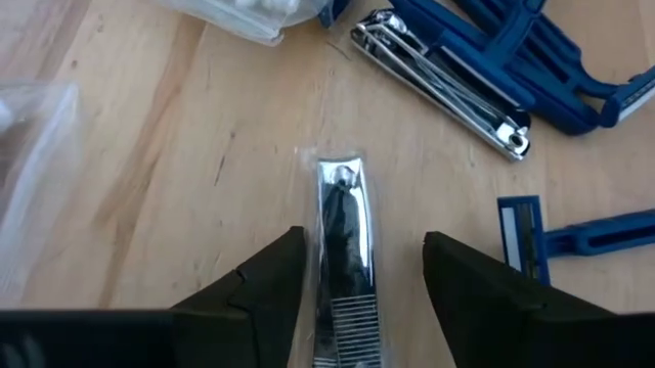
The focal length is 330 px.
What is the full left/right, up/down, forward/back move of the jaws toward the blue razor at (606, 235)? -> 74 millimetres to the right, 6 millimetres up and 8 millimetres back
